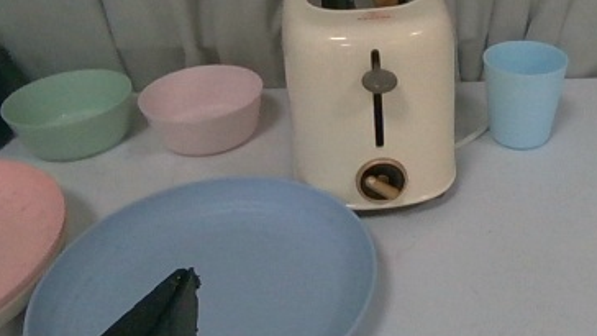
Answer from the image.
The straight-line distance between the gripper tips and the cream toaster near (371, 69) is 0.37 meters.
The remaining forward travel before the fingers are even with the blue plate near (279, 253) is 0.30 meters.
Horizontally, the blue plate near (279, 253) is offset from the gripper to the left.
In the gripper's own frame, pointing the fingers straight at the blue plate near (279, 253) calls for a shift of 0.09 meters to the left and 0.26 meters down.
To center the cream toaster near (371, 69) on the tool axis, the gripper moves 0.02 meters to the left and 0.13 meters down.
